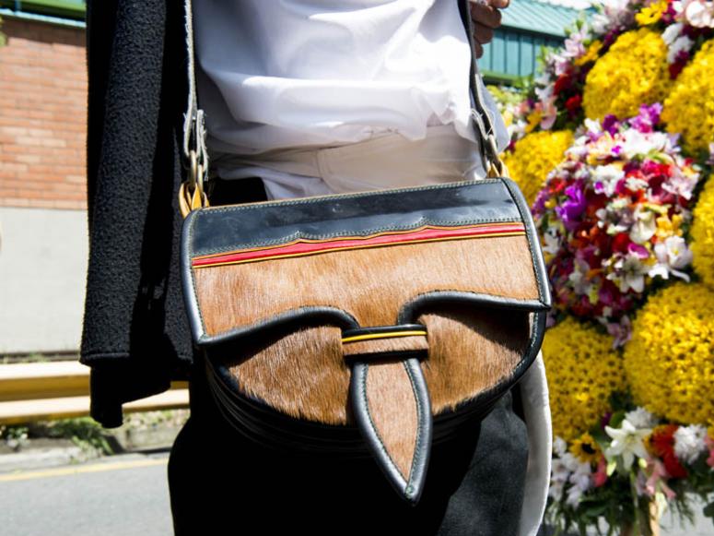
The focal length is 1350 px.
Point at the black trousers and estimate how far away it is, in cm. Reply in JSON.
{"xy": [342, 492], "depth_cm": 122.5}
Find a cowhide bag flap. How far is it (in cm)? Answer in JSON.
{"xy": [367, 315], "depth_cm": 113.5}
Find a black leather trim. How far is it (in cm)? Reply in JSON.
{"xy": [354, 215], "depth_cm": 119.3}
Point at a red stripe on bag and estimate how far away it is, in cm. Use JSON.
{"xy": [358, 244], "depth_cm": 116.6}
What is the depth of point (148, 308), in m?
1.203
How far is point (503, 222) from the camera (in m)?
1.195
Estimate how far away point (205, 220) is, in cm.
118.5
